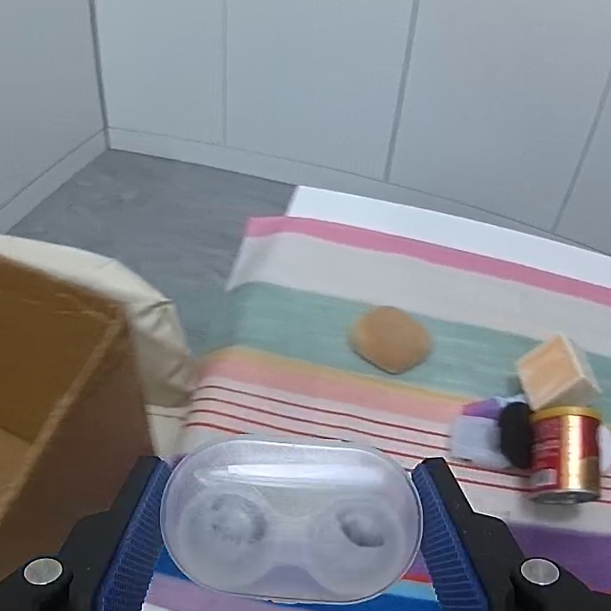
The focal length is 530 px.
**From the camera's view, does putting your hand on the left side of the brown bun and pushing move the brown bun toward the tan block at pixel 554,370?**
yes

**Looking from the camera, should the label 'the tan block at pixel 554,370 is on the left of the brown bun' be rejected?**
yes

